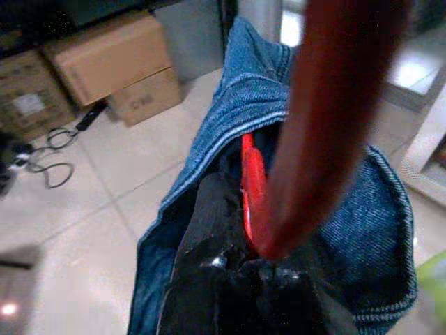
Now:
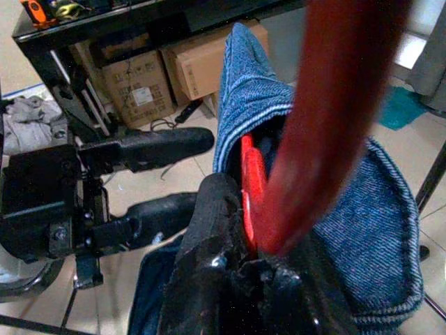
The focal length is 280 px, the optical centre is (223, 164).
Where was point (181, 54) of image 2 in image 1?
[61, 53]
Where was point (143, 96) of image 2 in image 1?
[31, 104]
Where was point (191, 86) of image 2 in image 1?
[80, 89]
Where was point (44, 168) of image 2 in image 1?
out of view
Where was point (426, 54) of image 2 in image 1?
hidden
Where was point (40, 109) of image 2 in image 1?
out of view
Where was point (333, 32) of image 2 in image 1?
on the gripper
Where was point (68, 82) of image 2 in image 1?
out of view
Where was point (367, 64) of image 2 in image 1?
on the gripper
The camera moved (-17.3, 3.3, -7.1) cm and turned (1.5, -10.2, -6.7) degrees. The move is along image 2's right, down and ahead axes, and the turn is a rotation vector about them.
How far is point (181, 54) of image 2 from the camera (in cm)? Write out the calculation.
In image 1: (61, 53)
Lens distortion: small
With the camera's turn undone = (61, 53) rotated by (-1.5, 10.2, 6.7) degrees = (135, 56)
Shift in x = 135 - 181 = -46 px
Pixels from centre = 135 - 223 = -88 px
Depth = (focal length * move right - pixels from centre * move ahead) / shift = (280 * (-17.3) - (-88) * (-7.1)) / (-46) = (-4844 - 624.8) / (-46) = -5468.8 / (-46) = 118.9 cm
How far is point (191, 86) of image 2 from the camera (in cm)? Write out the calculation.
In image 1: (80, 89)
Lens distortion: small
With the camera's turn undone = (80, 89) rotated by (-1.5, 10.2, 6.7) degrees = (147, 89)
Shift in x = 147 - 191 = -44 px
Pixels from centre = 147 - 223 = -76 px
Depth = (focal length * move right - pixels from centre * move ahead) / shift = (280 * (-17.3) - (-76) * (-7.1)) / (-44) = (-4844 - 539.6) / (-44) = -5383.6 / (-44) = 122.4 cm
